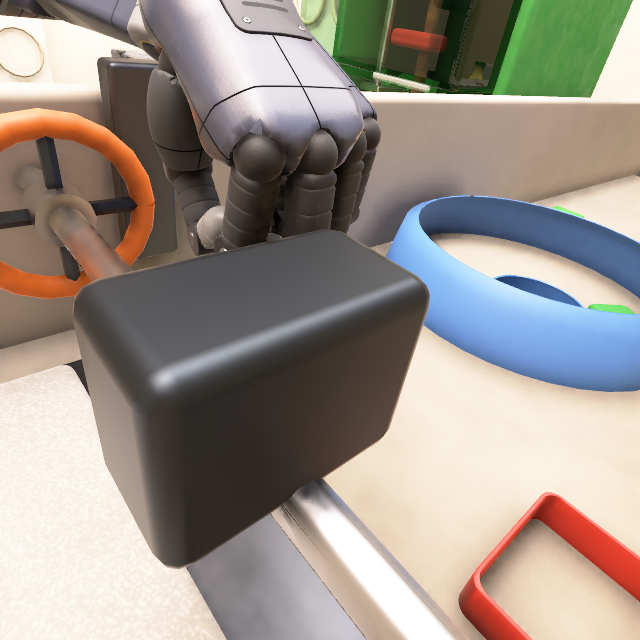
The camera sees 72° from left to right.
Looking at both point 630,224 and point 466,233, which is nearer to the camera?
point 466,233

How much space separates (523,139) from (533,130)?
0.095 ft

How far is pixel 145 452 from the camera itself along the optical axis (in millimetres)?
90

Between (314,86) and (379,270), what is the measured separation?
0.07 metres

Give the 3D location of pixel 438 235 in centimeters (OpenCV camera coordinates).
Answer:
(19.3, -13.7, 72.0)

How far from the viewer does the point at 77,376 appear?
1.072 ft

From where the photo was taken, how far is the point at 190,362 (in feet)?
0.29

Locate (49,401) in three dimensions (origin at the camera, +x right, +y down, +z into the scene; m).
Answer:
(-0.183, 0.055, 0.299)

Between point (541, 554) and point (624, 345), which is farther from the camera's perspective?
point (624, 345)

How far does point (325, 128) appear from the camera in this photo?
6.06 inches

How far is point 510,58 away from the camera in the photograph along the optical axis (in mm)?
786

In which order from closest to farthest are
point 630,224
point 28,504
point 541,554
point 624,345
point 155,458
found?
point 155,458, point 28,504, point 541,554, point 624,345, point 630,224

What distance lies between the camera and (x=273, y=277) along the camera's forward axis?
118 mm

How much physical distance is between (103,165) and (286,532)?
333mm

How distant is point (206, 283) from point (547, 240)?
73.5 centimetres

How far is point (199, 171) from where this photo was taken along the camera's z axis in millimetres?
204

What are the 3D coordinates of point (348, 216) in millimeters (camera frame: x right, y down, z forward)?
(12, -44, 188)

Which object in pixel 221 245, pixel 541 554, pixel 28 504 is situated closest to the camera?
pixel 221 245

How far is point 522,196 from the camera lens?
2.942 ft

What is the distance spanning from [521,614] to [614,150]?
1.21 metres

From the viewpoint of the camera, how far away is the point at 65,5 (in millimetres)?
491

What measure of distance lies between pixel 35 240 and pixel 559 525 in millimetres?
440

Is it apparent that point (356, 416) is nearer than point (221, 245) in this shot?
Yes
